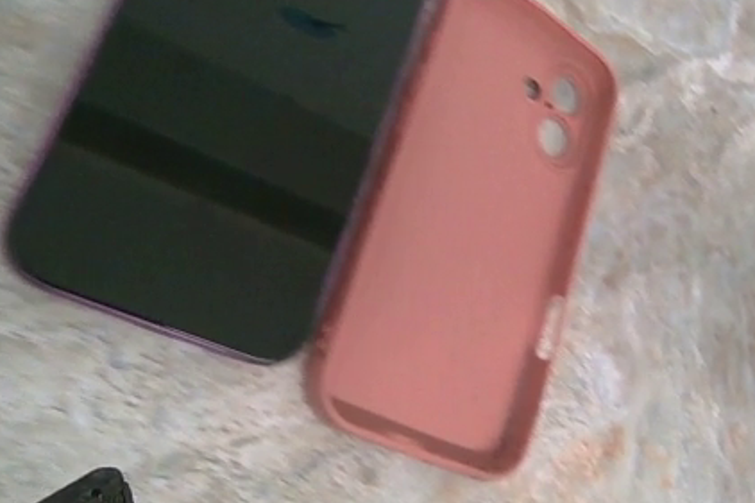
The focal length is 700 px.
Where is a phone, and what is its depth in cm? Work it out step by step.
Position in the image: (185, 204)
Edges: (107, 27), (382, 122)
Span in pixels = √((382 − 107)² + (122 − 27)²) = 291 px
Actual span ≈ 7.0 cm
Depth = focal length × actual span ÷ span in pixels = 700 × 7.0 ÷ 291 = 16.8 cm
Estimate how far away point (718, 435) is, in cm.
28.8
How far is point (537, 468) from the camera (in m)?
0.23
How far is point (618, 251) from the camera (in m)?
0.26
